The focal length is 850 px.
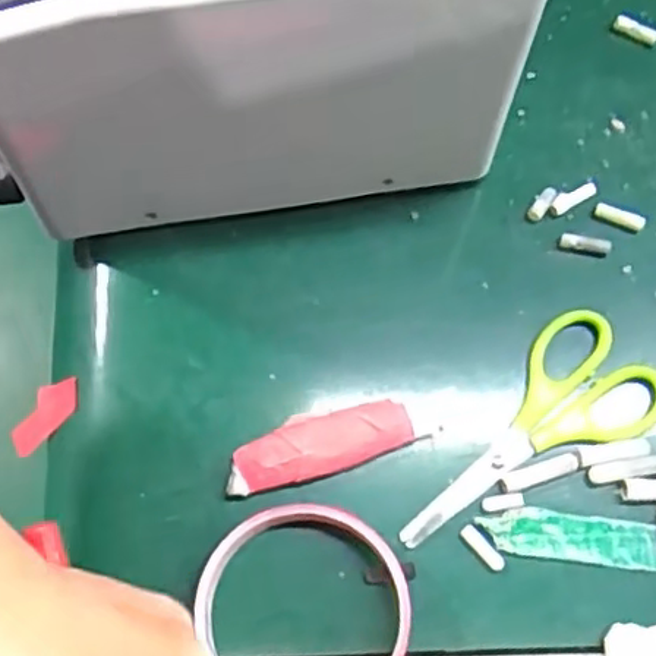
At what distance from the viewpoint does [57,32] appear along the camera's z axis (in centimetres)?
27.3

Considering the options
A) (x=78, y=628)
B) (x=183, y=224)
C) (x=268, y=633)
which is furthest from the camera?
(x=183, y=224)

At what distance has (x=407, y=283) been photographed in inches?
15.72

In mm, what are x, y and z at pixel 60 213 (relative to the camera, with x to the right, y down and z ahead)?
(-118, -51, 373)

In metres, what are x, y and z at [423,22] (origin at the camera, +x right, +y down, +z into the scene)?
(0.033, -0.105, 0.298)

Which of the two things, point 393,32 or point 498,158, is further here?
point 498,158

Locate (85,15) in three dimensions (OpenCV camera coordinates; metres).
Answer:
(-0.076, -0.098, 0.268)

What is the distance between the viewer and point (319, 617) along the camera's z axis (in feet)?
1.140

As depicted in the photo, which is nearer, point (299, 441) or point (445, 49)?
point (445, 49)

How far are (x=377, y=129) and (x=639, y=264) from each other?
14.1 centimetres

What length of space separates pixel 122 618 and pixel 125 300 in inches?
7.92

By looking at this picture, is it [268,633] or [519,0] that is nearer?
[519,0]

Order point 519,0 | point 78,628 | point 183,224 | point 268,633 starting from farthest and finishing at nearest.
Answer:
1. point 183,224
2. point 268,633
3. point 519,0
4. point 78,628

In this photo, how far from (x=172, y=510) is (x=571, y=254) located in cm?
21.6

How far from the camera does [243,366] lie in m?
0.380

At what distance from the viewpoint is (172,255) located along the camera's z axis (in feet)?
1.319

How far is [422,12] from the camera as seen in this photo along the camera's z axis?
293 millimetres

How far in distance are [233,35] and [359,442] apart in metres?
0.172

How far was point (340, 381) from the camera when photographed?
380mm

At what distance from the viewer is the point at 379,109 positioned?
342 millimetres

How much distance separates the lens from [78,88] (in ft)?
0.993

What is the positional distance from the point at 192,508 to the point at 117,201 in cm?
13.7
